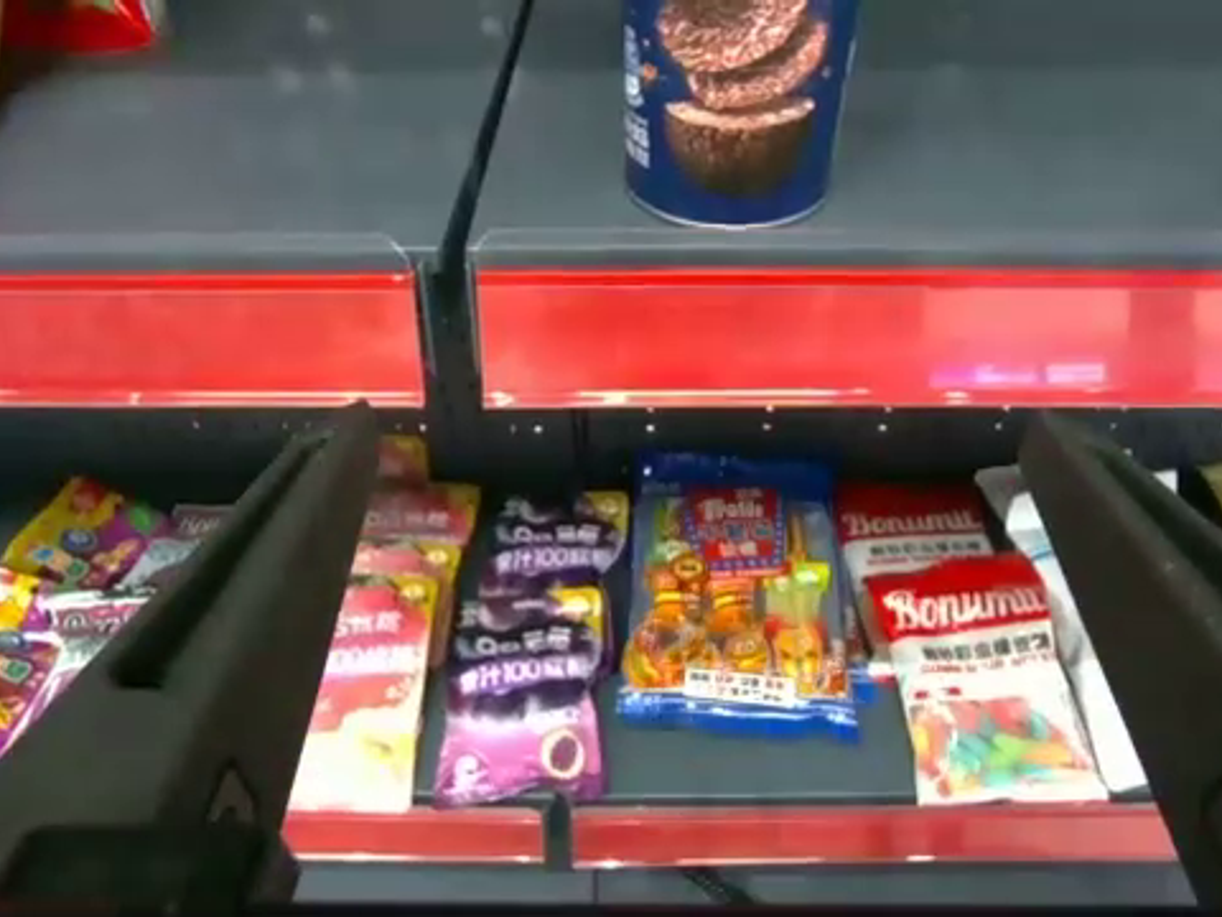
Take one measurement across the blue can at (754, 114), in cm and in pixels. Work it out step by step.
Real size ≈ 6.8 cm
Edges: (625, 114), (838, 114)
Apparent size = 838 - 625 = 213 px
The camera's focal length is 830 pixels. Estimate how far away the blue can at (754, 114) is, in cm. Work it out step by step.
Depth = focal length × real size / apparent size = 830 × 6.8 / 213 = 26.5 cm
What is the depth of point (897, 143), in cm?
30.7
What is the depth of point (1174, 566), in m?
0.09
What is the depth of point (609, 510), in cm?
66.1
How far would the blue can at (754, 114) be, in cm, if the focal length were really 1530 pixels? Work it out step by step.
Depth = focal length × real size / apparent size = 1530 × 6.8 / 213 = 48.8 cm
